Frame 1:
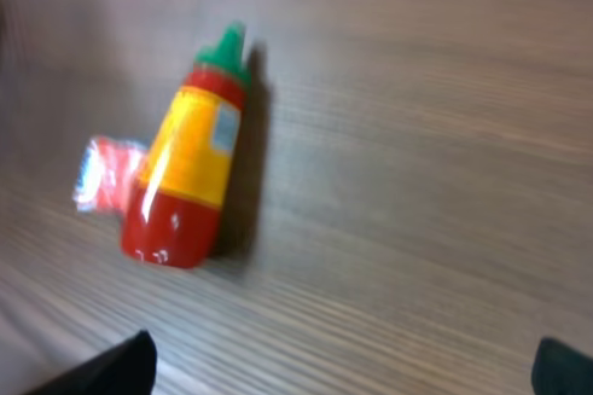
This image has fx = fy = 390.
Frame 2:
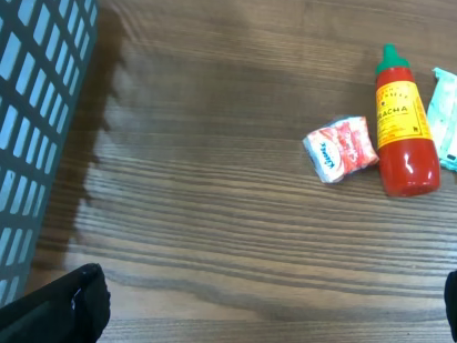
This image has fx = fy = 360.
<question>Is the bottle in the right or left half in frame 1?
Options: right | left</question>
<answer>left</answer>
